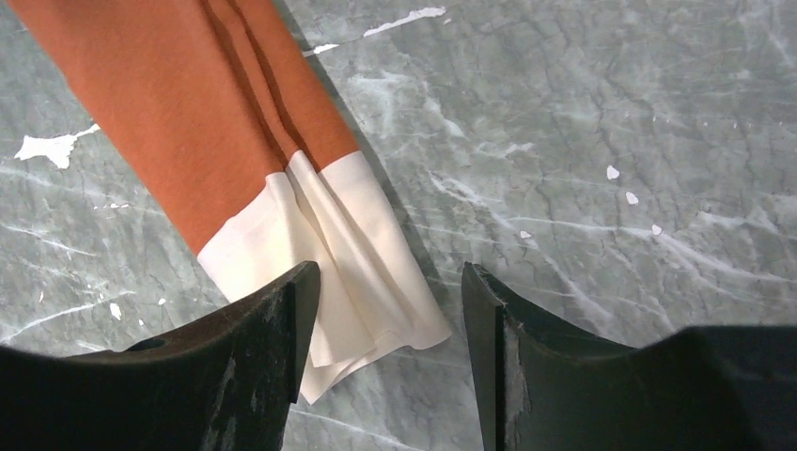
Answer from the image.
**Question:** Give me the side offset to the cloth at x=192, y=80, measured from the fingertips. Answer in m. Tell me briefly.
**Answer:** 0.08 m left, approximately.

**Question:** Would the gripper still be short of the cloth after advancing 0.03 m in the direction it points? Yes or no?
**Answer:** yes

